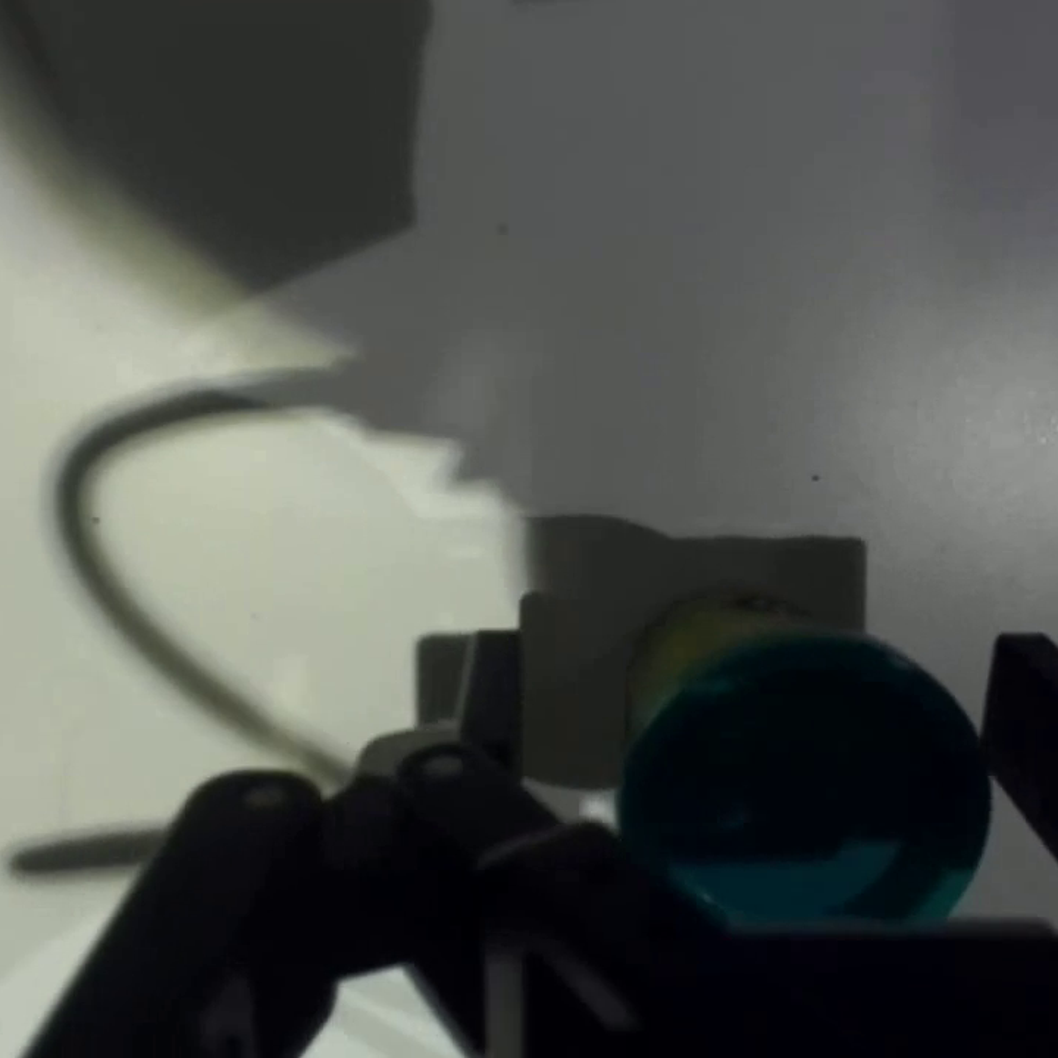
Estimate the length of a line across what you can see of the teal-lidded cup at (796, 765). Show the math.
Real size ≈ 5.1 cm
Opposite edges: (627, 750), (988, 784)
Size in pixels = sqrt((988 - 627)^2 + (784 - 750)^2) = 363 px
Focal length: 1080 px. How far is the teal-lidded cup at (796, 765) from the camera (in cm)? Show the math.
Depth = focal length * real size / size in pixels = 1080 * 5.1 / 363 = 15.2 cm
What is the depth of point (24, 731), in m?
0.197
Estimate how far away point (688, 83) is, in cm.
17.8
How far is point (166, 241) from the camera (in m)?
0.180
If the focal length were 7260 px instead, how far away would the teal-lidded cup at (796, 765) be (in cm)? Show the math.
Depth = focal length * real size / size in pixels = 7260 * 5.1 / 363 = 102.0 cm
